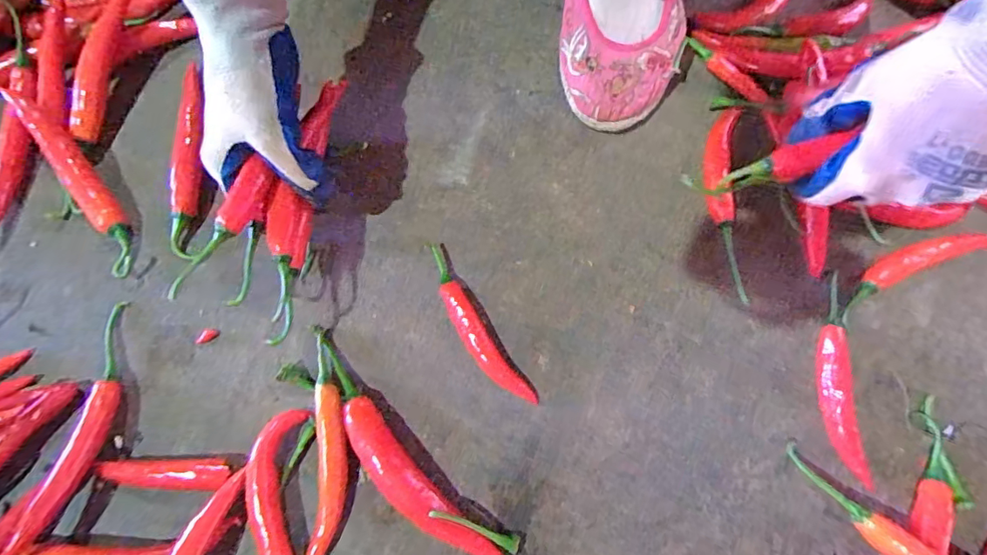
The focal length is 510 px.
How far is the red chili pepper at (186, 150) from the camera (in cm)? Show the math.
Opposite edges: (188, 64), (188, 259)
Actual span ≈ 14.9 cm
Span in pixels = 259 - 64 = 195 px
Distance = focal length × actual span / span in pixels = 510 × 14.9 / 195 = 39.0 cm
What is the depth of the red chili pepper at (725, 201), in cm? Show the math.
Opposite edges: (732, 107), (740, 301)
Actual span ≈ 14.4 cm
Span in pixels = √((740 - 732)² + (301 - 107)²) = 194 px
Distance = focal length × actual span / span in pixels = 510 × 14.4 / 194 = 37.9 cm
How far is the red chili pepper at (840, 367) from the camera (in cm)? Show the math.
Opposite edges: (829, 275), (865, 489)
Actual span ≈ 14.6 cm
Span in pixels = √((865 - 829)² + (489 - 275)²) = 217 px
Distance = focal length × actual span / span in pixels = 510 × 14.6 / 217 = 34.3 cm
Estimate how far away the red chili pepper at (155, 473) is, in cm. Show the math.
Opposite edges: (95, 473), (232, 473)
Actual span ≈ 9.1 cm
Span in pixels = 232 - 95 = 137 px
Distance = focal length × actual span / span in pixels = 510 × 9.1 / 137 = 33.9 cm
